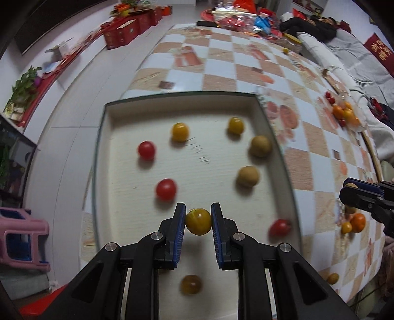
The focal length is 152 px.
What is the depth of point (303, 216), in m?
0.169
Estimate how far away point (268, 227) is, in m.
0.160
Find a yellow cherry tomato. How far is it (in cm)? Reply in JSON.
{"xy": [198, 220], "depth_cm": 11.0}
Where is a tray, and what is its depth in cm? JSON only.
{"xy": [283, 157], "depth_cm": 15.7}
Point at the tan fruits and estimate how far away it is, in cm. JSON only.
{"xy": [248, 176], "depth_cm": 15.7}
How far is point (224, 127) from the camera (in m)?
0.198
